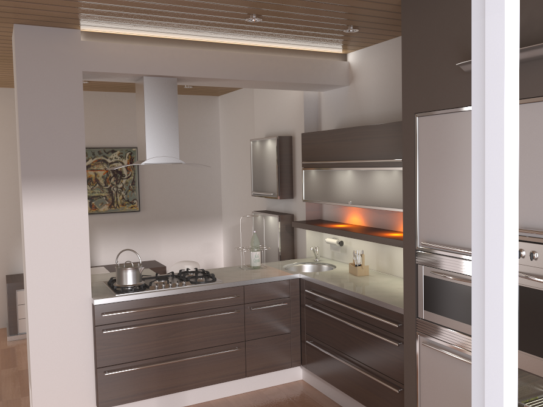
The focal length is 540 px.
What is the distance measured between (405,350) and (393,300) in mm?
356

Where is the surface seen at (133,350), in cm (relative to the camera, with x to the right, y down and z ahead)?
(-96, 102, 374)

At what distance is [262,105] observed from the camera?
5663 millimetres

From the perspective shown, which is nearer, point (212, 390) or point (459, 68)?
point (459, 68)

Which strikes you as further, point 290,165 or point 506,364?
point 290,165

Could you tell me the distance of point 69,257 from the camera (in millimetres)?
3584

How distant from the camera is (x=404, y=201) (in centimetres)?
311

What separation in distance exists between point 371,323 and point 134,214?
401 cm

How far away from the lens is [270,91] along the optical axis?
5476 mm

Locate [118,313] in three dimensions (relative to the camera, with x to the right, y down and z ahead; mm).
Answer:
(-1035, 745, 3642)

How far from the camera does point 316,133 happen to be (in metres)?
4.45

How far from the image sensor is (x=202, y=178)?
279 inches

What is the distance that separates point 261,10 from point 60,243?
1.98 metres

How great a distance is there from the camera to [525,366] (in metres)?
2.45

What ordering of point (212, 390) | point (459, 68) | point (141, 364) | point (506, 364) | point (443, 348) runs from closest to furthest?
point (506, 364), point (459, 68), point (443, 348), point (141, 364), point (212, 390)

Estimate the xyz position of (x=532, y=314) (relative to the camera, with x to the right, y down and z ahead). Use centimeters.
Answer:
(116, 49, 241)

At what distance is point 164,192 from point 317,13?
4069mm

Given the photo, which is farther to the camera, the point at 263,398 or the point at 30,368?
the point at 263,398

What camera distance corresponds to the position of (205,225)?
23.4ft

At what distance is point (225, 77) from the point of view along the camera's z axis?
4.02 meters

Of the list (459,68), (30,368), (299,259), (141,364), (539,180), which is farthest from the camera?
(299,259)

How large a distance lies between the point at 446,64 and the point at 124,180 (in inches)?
185

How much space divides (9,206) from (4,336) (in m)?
1.42
